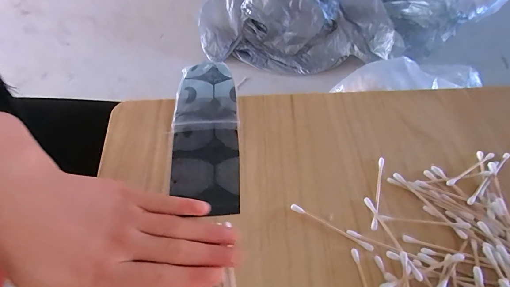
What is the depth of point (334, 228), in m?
0.233
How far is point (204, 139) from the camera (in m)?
0.280
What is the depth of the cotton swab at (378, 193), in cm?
25.4
